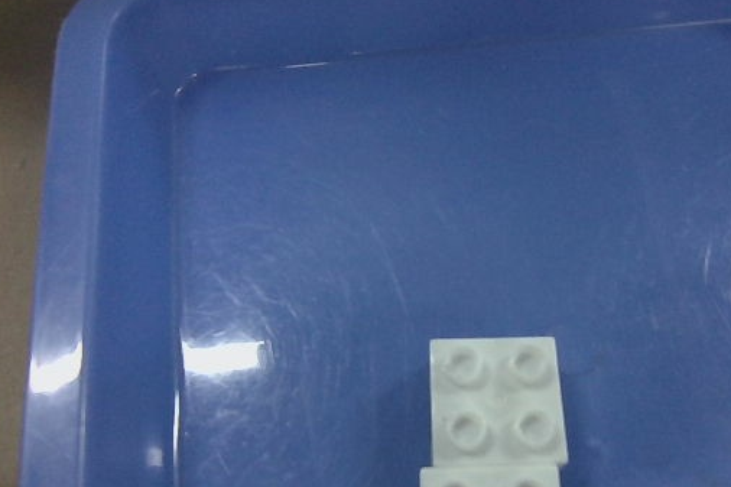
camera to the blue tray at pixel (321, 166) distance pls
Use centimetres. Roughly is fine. Approximately 21 cm
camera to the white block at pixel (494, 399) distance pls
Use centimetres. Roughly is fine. Approximately 16 cm
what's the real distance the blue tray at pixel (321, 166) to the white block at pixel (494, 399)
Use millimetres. Approximately 97 mm
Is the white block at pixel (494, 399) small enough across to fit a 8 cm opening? Yes
